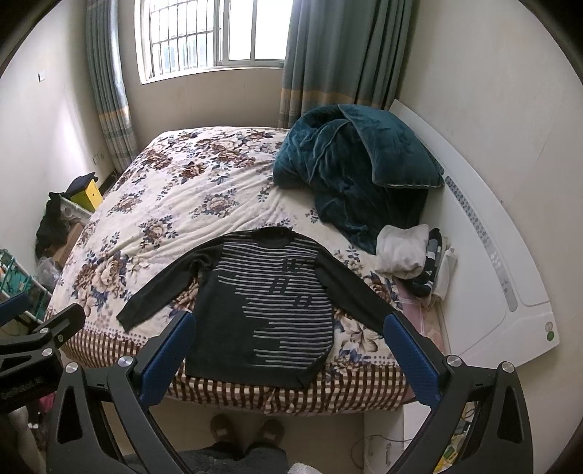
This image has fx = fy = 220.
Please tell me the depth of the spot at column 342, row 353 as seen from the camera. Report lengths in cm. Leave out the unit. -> 62.2
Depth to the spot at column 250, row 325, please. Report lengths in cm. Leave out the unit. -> 65.6
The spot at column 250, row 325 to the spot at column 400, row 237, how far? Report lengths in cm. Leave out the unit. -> 68.2
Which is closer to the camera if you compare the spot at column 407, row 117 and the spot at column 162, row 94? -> spot at column 407, row 117
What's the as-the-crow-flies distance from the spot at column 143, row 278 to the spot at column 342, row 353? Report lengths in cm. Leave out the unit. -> 75.3
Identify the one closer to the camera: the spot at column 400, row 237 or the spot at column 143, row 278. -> spot at column 143, row 278
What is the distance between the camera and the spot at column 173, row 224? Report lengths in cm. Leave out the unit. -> 88.6
